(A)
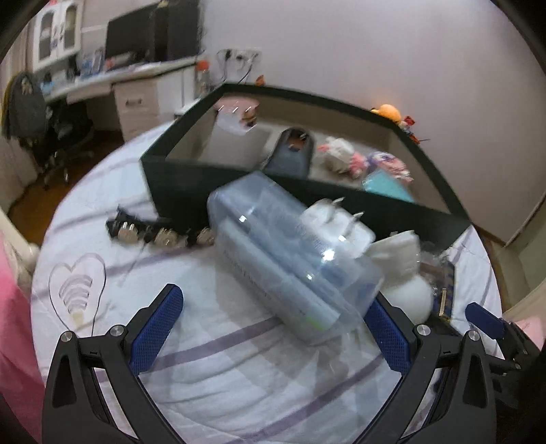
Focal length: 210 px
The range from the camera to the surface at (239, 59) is 1003 millimeters.
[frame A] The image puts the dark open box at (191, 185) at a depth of 124 millimeters.
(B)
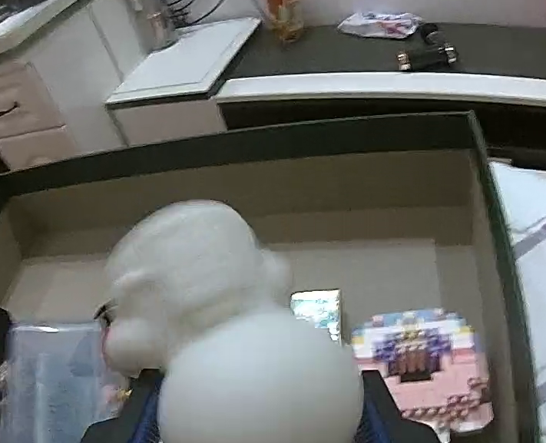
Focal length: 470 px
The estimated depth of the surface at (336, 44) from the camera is 1092 millimeters.
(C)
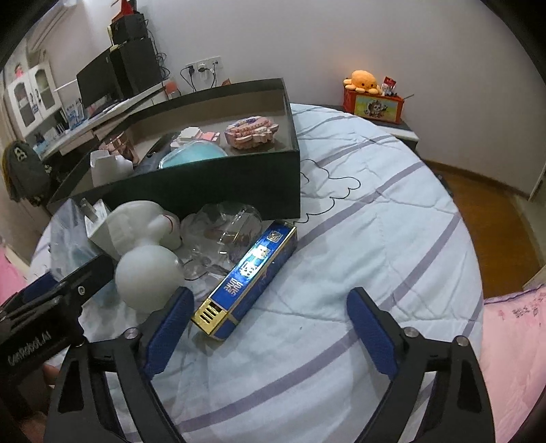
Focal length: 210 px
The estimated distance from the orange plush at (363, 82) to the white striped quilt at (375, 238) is 1112 millimeters.
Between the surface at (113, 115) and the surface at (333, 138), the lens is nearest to the surface at (333, 138).
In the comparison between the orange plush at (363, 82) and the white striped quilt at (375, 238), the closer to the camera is the white striped quilt.
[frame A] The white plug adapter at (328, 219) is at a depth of 112 millimeters.
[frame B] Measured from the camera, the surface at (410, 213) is 223 millimeters away.
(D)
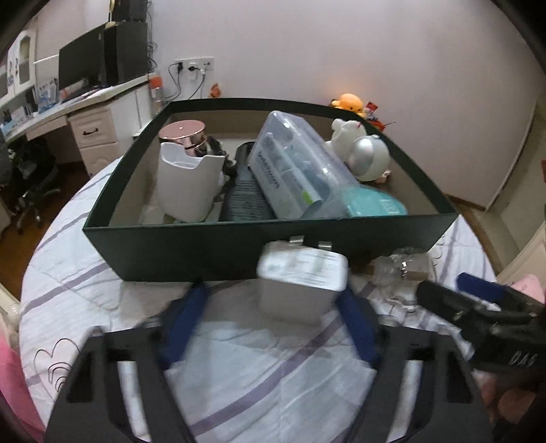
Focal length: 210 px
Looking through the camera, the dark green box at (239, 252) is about 108 millimeters away.
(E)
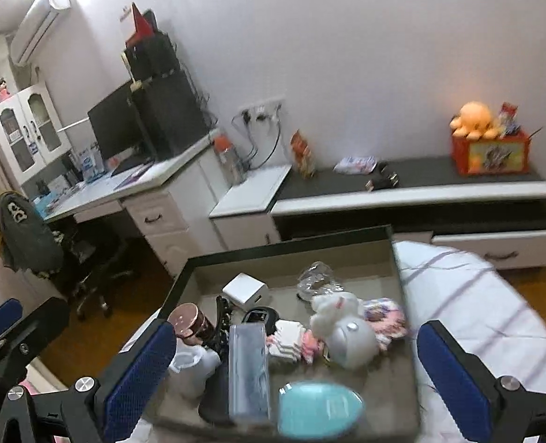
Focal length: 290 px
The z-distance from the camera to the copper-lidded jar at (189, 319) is 301 millimeters.
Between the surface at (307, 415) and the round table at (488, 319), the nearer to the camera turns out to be the surface at (307, 415).
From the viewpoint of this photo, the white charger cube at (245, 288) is 356 millimeters away.
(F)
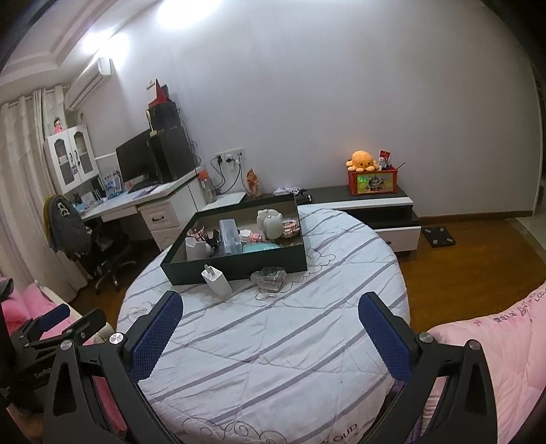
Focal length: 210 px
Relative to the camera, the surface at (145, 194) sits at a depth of 1246 millimeters.
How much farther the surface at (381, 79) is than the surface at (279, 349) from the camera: 767 millimeters.
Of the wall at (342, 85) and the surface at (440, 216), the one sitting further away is the surface at (440, 216).
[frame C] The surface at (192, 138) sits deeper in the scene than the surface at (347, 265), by 82 millimeters.
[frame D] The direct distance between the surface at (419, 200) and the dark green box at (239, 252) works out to 192 millimeters.
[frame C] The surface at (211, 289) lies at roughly 124 millimeters from the camera.
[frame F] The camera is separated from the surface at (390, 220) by 1169 millimeters.
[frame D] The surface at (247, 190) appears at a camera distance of 176 millimeters.
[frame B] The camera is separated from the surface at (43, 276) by 267 millimeters.
